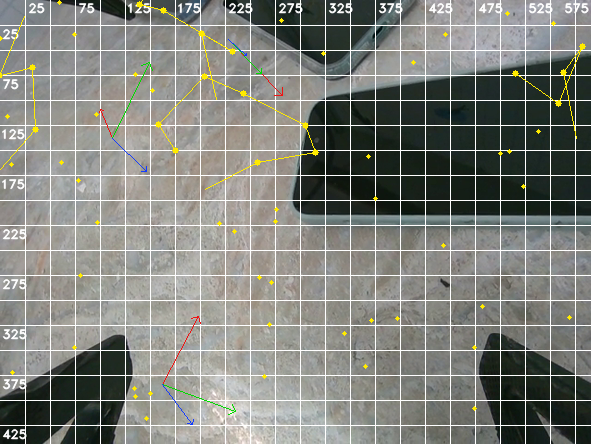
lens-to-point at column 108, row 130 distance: 318 millimetres
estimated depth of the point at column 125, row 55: 360 millimetres
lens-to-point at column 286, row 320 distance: 171 millimetres
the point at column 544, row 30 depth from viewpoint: 165 millimetres
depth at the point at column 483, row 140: 147 millimetres
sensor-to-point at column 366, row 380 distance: 145 millimetres
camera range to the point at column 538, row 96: 144 millimetres
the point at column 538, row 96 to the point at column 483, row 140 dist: 27 millimetres
